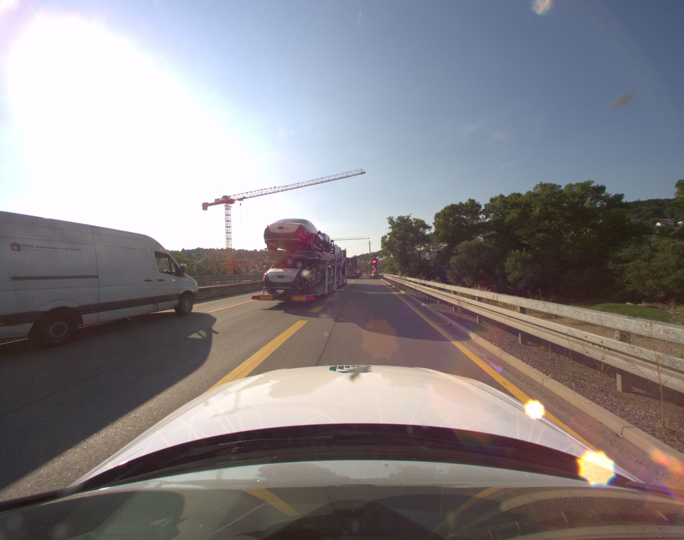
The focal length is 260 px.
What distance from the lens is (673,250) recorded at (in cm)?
4962

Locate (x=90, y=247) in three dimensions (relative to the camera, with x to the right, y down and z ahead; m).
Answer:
(-5.83, -0.47, 5.81)

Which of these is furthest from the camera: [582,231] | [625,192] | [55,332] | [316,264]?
[625,192]

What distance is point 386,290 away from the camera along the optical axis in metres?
19.1

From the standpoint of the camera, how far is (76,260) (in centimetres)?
552

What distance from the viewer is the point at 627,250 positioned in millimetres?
54445

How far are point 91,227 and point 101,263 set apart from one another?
86cm

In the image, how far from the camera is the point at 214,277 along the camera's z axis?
95.1 feet

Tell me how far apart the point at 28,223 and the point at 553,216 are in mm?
85860

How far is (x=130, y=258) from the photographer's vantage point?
22.3 ft

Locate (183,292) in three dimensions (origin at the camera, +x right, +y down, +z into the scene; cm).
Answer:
(-556, 81, 869)

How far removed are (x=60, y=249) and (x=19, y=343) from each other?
1837 millimetres

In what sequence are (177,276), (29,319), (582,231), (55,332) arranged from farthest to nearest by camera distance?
(582,231)
(177,276)
(55,332)
(29,319)

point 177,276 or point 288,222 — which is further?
point 288,222

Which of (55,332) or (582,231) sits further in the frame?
(582,231)

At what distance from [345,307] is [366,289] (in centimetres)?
948

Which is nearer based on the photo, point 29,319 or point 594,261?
point 29,319

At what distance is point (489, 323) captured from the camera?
717 cm

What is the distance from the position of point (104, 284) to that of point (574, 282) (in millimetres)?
83357

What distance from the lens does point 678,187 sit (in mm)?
62027

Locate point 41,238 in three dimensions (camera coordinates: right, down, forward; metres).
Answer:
(-5.93, -0.58, 4.98)

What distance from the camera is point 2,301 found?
14.2 feet

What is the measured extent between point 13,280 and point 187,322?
3.54 metres
